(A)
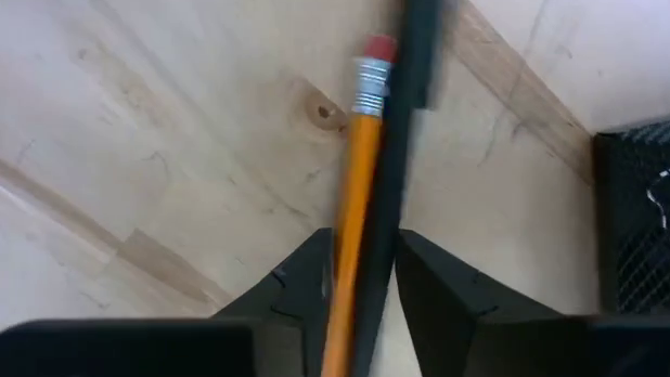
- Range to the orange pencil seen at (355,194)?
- About 96 mm.
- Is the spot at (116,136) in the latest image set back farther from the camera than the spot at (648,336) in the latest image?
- Yes.
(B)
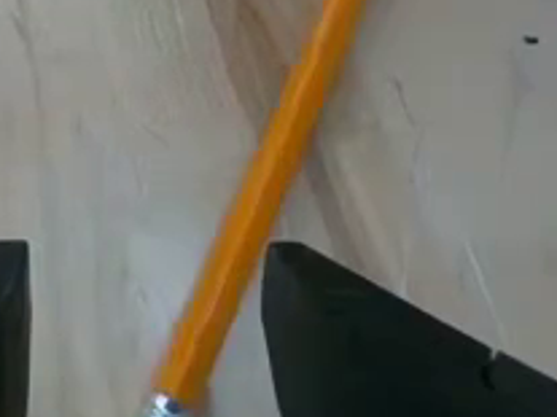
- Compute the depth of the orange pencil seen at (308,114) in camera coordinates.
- About 156 mm.
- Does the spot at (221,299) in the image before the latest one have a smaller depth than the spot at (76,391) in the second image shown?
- Yes.
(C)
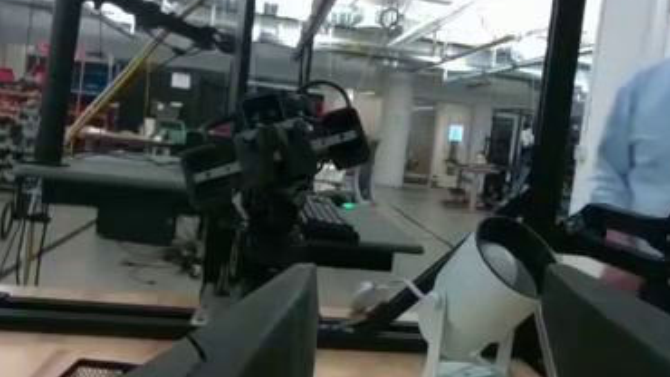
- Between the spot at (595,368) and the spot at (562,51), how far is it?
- About 761 mm.
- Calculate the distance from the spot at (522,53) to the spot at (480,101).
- About 563 mm.
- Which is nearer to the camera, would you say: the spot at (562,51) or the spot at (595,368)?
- The spot at (595,368).
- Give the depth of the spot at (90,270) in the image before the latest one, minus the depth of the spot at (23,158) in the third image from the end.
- 50 mm.
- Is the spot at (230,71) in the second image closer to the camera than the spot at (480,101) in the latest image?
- Yes.
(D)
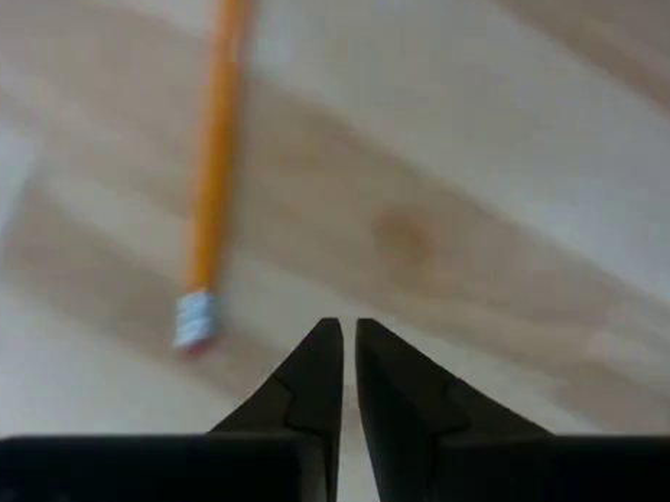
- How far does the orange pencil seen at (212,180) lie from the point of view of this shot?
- About 126 mm.
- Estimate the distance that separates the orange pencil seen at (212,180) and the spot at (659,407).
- About 154 mm.
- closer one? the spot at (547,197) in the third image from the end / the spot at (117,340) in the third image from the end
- The spot at (117,340) in the third image from the end.
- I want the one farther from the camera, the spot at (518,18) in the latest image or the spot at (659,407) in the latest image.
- The spot at (659,407) in the latest image.
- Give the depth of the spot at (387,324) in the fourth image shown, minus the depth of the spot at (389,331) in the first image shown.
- 27 mm.
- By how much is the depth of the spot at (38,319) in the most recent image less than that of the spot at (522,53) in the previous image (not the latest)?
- 4986 mm.
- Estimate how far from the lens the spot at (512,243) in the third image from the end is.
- About 161 mm.
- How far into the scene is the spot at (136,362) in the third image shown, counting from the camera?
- About 662 mm.
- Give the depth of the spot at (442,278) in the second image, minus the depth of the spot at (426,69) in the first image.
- 65 mm.
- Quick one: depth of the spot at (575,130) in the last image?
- About 131 mm.
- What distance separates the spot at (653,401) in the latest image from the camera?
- About 152 mm.
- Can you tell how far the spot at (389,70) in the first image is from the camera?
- About 90 mm.
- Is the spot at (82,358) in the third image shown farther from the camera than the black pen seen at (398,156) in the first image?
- Yes.
